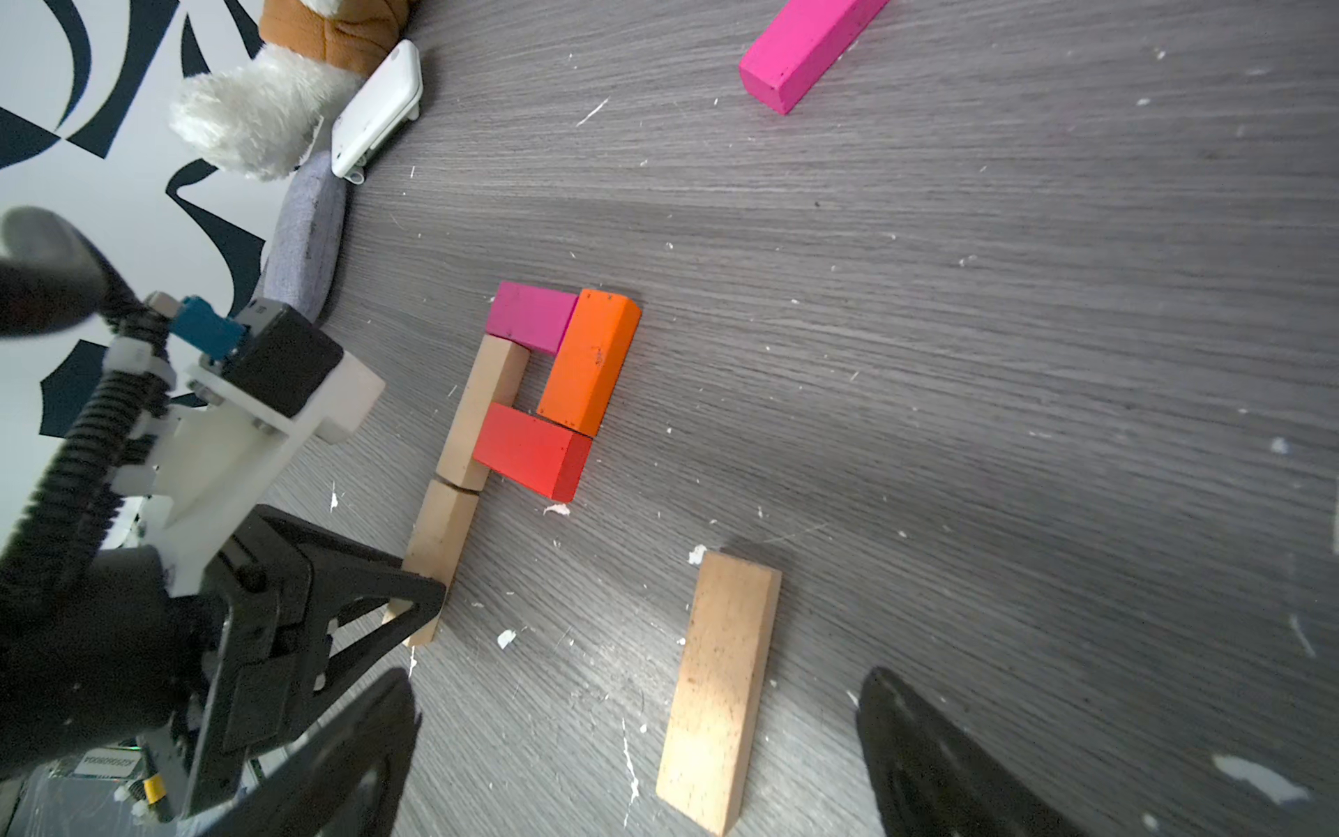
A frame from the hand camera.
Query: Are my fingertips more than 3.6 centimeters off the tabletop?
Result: yes
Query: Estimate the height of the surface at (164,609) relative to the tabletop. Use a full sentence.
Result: Relative to the tabletop, the height of the surface at (164,609) is 11.1 centimeters.
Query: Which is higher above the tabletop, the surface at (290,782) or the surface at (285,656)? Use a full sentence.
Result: Of the surface at (290,782) and the surface at (285,656), the surface at (290,782) is higher.
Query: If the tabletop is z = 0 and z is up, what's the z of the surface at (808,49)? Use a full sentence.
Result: Measured up from the tabletop, the surface at (808,49) is at 1.5 centimeters.
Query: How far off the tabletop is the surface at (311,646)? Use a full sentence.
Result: Measured up from the tabletop, the surface at (311,646) is at 7.3 centimeters.
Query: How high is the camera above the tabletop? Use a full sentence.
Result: The lens's height over the tabletop is 16.8 centimeters.
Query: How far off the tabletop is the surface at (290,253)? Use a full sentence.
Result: Relative to the tabletop, the height of the surface at (290,253) is 3.4 centimeters.
